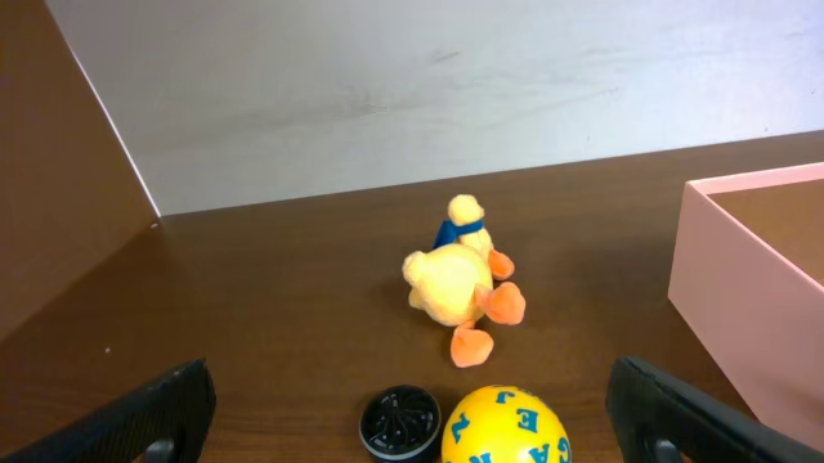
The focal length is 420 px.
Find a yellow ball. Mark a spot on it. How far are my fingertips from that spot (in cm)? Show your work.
Where the fingertips would meet: pixel (409, 380), depth ≈ 9.5 cm
Yellow ball: pixel (505, 428), depth ≈ 20.9 cm
Ahead = object depth - fingertip depth = 20.9 - 9.5 = 11.4 cm
Right of the fingertips ≈ 4.7 cm
Down from the fingertips ≈ 6.5 cm
Total distance = √(ahead² + right² + down²) = √(11.4² + 4.7² + 6.5²) = 13.9 cm
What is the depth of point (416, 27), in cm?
53.8
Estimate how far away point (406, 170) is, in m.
0.64
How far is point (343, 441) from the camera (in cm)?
27.8
